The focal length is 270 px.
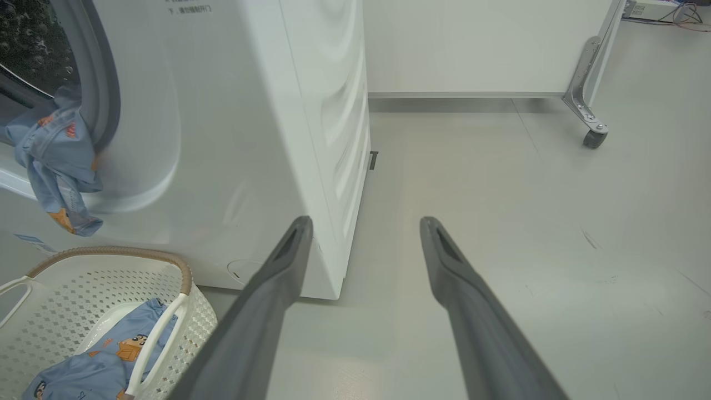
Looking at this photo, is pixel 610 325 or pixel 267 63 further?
pixel 610 325

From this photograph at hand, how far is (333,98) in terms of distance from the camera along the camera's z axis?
37.1 cm

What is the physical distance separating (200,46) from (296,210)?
0.16 metres

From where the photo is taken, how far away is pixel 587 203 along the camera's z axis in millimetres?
598

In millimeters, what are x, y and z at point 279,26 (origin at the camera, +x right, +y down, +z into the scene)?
(-56, -146, 205)

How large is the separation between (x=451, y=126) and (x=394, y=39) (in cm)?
31.5

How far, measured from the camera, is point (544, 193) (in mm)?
634

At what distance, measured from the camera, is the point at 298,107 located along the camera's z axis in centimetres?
25.3

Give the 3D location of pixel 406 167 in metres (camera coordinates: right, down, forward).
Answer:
(0.150, -0.146, 0.760)

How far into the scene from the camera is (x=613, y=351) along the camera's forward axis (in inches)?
15.33

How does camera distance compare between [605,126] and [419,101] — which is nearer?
[605,126]

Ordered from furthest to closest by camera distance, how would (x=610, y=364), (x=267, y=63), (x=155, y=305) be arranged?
(x=155, y=305) > (x=610, y=364) > (x=267, y=63)

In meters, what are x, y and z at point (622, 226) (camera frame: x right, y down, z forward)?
(0.569, 0.016, 0.546)

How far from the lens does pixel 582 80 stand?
76.4cm

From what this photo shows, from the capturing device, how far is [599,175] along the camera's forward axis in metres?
0.66

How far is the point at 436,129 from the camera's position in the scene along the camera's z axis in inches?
34.97

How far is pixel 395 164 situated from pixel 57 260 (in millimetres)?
729

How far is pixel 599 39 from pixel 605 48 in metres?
0.03

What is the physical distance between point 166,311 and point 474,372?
365 mm

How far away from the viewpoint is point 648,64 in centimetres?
114.6

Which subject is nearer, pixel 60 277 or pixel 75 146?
pixel 75 146

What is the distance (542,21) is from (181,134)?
90.2 cm

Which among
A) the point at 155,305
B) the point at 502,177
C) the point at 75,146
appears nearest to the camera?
the point at 75,146
